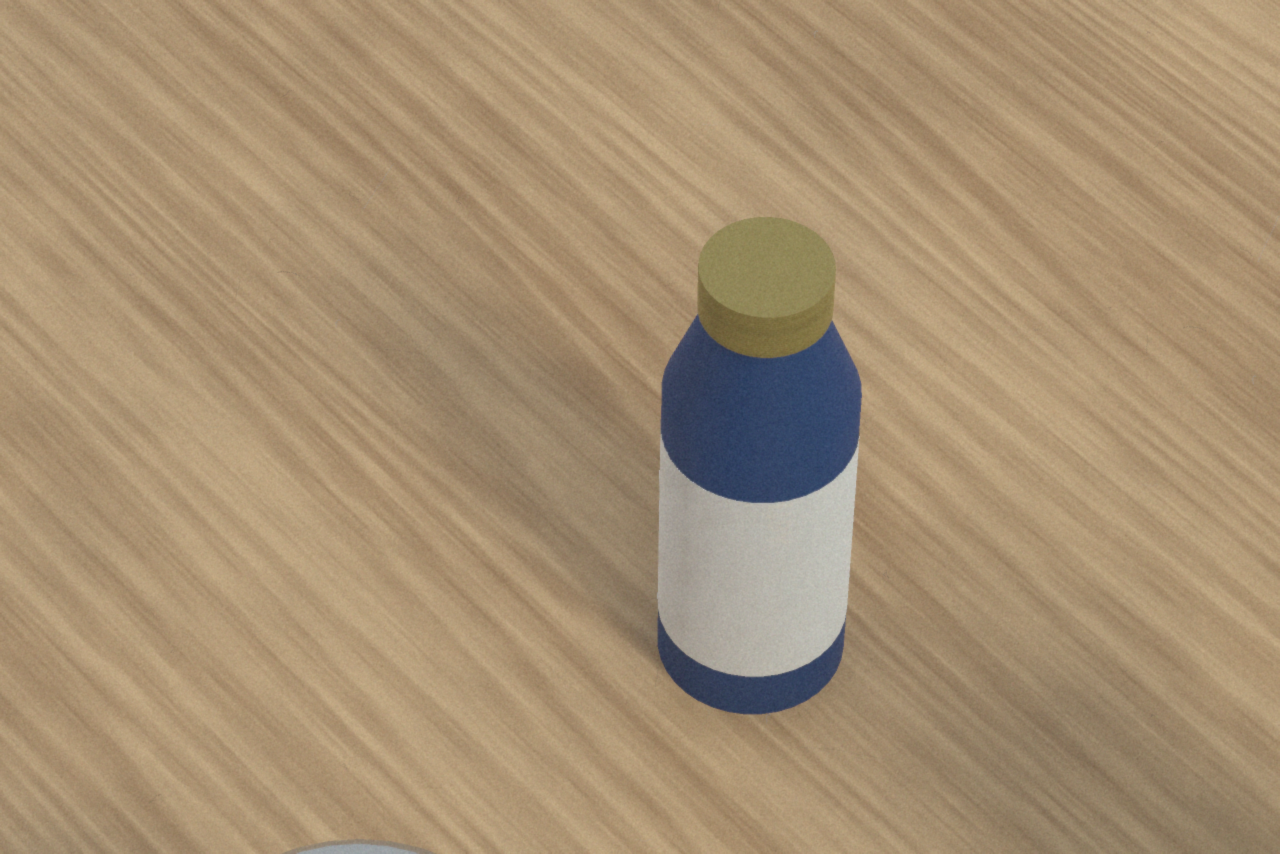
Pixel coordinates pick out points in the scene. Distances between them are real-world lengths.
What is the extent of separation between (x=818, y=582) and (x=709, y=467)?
50 millimetres

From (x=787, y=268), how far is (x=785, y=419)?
3.5cm

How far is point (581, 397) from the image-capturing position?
1.047 metres

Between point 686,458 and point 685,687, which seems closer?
point 686,458

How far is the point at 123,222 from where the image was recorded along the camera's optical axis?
1086mm

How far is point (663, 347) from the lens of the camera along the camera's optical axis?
1058 millimetres

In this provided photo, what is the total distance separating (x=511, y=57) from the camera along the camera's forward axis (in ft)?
3.700

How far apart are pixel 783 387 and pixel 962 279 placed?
0.596 feet

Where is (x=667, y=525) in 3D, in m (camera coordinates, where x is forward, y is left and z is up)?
(0.950, -0.006, -0.023)

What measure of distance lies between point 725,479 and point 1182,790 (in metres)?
0.140

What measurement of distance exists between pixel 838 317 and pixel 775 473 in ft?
0.516

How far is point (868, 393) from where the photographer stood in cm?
104.9

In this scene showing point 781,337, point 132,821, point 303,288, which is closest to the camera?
point 781,337

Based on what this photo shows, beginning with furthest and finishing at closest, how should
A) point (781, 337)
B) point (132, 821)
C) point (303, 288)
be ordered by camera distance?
point (303, 288), point (132, 821), point (781, 337)

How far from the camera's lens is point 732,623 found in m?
0.956

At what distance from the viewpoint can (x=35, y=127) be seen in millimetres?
1109

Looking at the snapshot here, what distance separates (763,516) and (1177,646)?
0.128m

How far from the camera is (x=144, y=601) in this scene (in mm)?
1003

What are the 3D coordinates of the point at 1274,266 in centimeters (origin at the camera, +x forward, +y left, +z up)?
(107.9, -16.6, 4.2)

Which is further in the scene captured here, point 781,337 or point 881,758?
point 881,758

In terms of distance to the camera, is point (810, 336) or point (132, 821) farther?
point (132, 821)

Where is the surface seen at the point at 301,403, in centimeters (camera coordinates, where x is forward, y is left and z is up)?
(104.5, 8.6, 0.6)

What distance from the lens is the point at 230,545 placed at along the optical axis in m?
1.015
